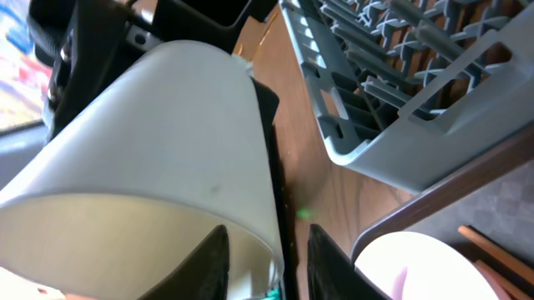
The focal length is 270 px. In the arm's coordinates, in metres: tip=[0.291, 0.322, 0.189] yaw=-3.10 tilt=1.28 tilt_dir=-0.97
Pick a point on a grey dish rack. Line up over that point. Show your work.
Grey dish rack: at (412, 119)
Where the gripper would land: (525, 275)
Error right in the picture ≈ 0.007 m (measured parallel to the ground, though from here the point appears left of the landing spot)
Error up in the picture ≈ 0.090 m
Picture right, in the arm's axes = (cos(yaw), sin(yaw)) = (cos(-3.10), sin(-3.10)) = (-0.999, -0.042)
Picture up, in the arm's axes = (-sin(yaw), cos(yaw)) = (0.042, -0.999)
Move = error right · picture right + error up · picture up = 0.007 · (-0.999, -0.042) + 0.090 · (0.042, -0.999) = (-0.003, -0.090) m
Goal = tip + move = (0.291, 0.322) + (-0.003, -0.090) = (0.288, 0.232) m
Distance to move = √((-0.003)² + (-0.090)²) = 0.090 m
Lined up already (within 0.02 m)? 0.090 ≥ 0.02, so no
